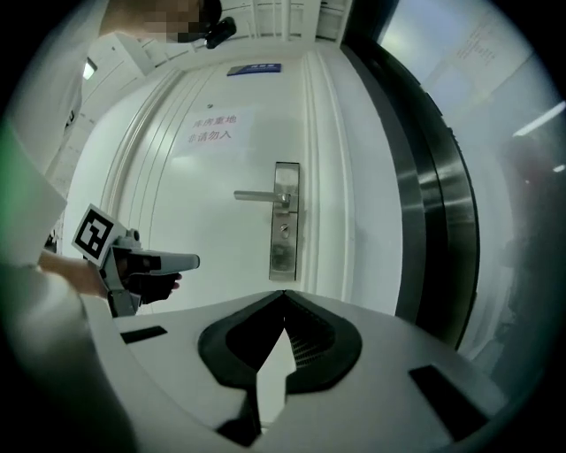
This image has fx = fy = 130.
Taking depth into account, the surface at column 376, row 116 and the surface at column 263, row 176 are 0.517 metres apart.
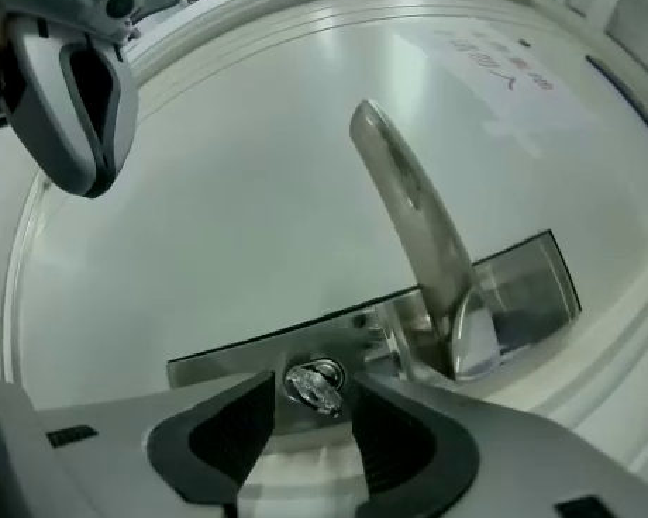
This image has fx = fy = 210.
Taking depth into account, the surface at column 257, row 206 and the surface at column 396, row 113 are 0.162 metres apart.
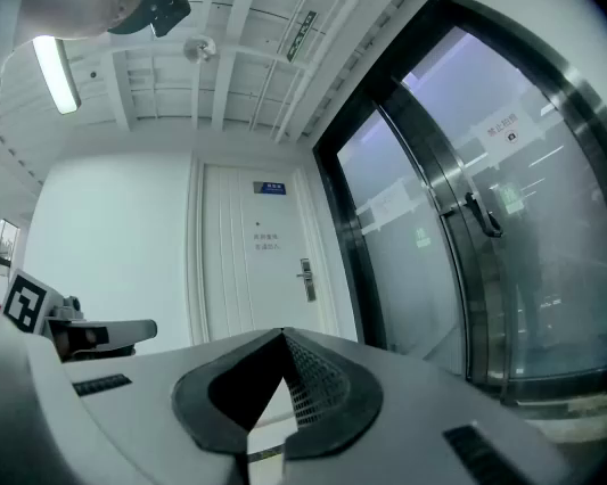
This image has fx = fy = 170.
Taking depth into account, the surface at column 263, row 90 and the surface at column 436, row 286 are 1.990 metres apart.
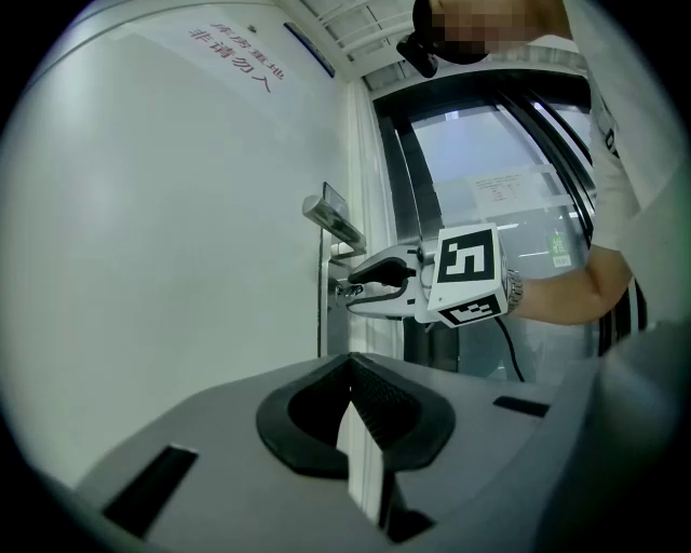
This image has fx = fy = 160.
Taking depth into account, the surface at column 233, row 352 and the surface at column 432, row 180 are 0.927 metres apart.
